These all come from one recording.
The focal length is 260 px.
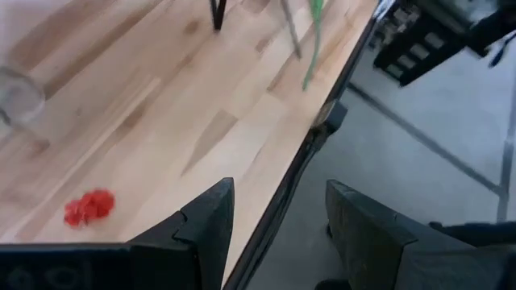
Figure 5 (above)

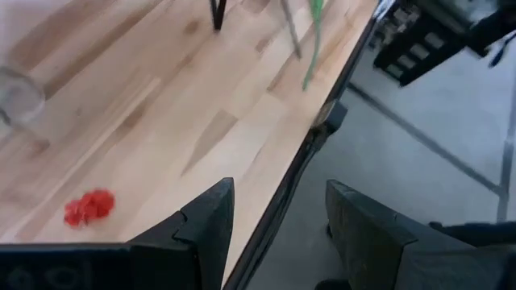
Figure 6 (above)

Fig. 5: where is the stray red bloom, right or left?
left
